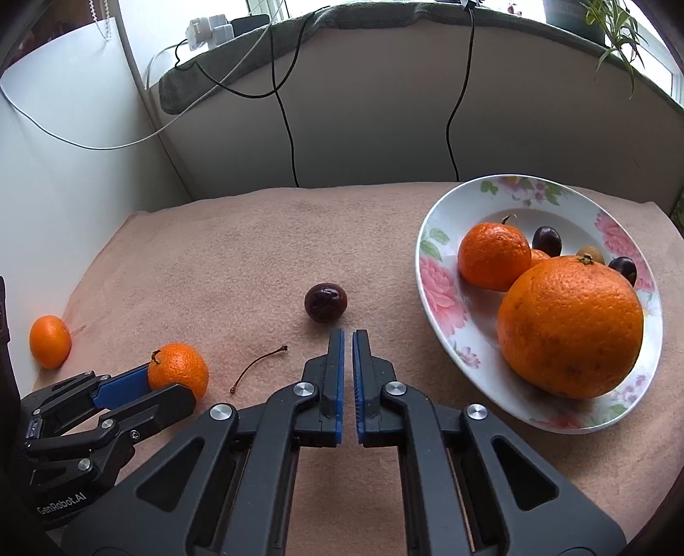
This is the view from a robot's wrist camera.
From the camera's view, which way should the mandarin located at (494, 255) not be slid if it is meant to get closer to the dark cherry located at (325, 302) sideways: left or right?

Right

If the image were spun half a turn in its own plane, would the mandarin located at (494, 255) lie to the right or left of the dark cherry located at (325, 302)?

Left

